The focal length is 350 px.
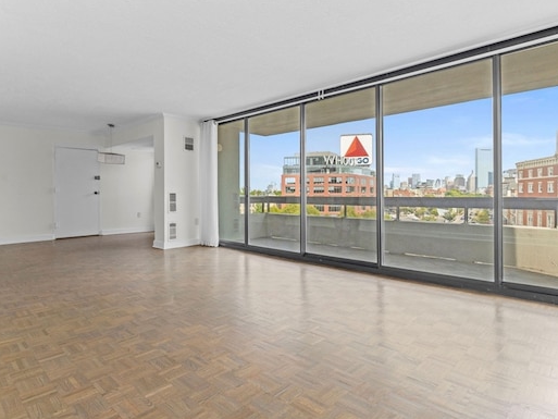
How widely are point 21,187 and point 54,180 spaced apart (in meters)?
0.68

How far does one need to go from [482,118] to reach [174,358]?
3846 millimetres

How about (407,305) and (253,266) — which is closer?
(407,305)

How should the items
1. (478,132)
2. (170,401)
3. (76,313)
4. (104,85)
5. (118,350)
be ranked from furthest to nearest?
(104,85)
(478,132)
(76,313)
(118,350)
(170,401)

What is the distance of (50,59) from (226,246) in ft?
14.1

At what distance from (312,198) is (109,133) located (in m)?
5.74

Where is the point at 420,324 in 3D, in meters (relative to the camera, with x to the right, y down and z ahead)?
(1.12, 0.92, 2.88)

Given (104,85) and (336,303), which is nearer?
(336,303)

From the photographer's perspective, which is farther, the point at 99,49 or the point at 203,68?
the point at 203,68

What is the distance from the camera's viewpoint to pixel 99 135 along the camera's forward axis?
27.8 ft

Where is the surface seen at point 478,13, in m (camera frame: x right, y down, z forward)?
(1.69, -1.67, 2.98)

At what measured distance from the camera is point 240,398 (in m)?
1.83

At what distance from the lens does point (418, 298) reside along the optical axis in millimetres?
3607

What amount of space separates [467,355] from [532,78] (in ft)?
9.52

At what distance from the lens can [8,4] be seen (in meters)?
2.55

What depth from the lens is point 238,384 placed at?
1953 millimetres

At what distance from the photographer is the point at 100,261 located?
17.6 ft

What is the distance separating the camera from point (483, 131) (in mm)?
3867

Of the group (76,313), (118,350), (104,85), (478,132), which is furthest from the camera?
(104,85)

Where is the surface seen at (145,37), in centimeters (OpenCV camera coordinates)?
(-130, -167, 323)

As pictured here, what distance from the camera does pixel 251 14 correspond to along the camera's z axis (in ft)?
9.38

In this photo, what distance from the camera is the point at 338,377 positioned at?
2.06m

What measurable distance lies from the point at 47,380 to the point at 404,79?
4603 millimetres
